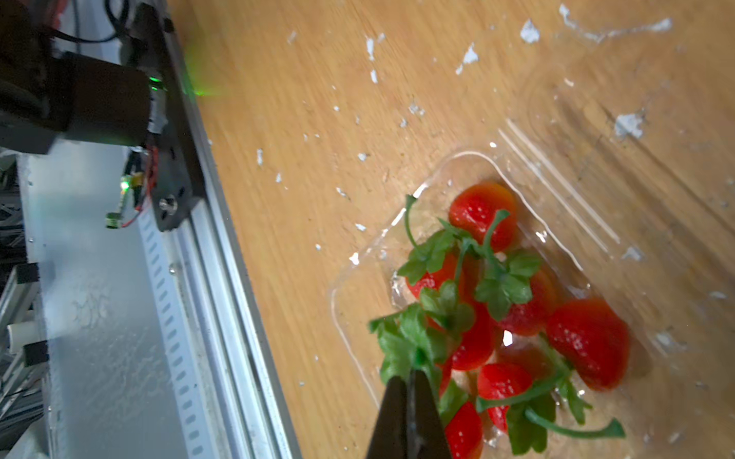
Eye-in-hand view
What is the depth value of point (509, 20)? A rough figure will do. Don't use digits.
One hundred thirty-two millimetres.

is point (356, 311) nearer to camera compared to point (669, 442)
Yes or no?
No.

the camera and point (184, 254) more than 130 millimetres apart? Yes or no?
Yes.

I need the actual distance from point (691, 117) to point (669, 442), not the on-screen one. A rough figure will do. Don't use digits.
Ninety-eight millimetres.

Tell me by how much point (329, 333) is farther from the camera than point (691, 117). A rough figure will do. Don't use digits.
One hundred nine millimetres.

